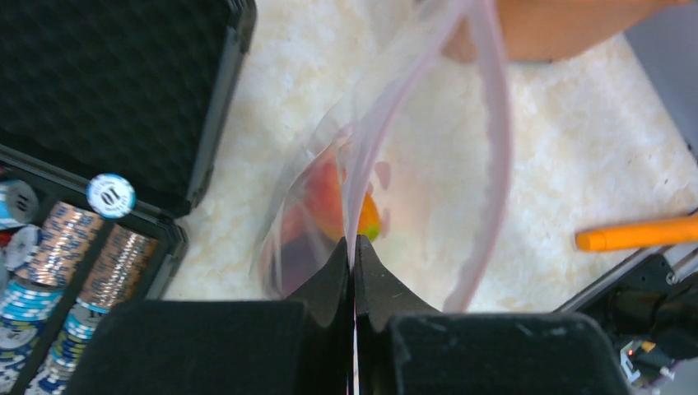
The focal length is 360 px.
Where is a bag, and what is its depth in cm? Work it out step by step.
Position in the image: (396, 174)
Opposite edges: (304, 142), (510, 159)
Size in the image = sqrt((510 - 304)**2 + (159 - 142)**2) = 207 px
True size ~ 27.0 cm
Depth = focal length * true size / size in the image = 360 * 27.0 / 207 = 47.0 cm
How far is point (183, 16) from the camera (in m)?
0.267
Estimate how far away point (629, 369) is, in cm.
46.1
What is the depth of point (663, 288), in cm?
47.7
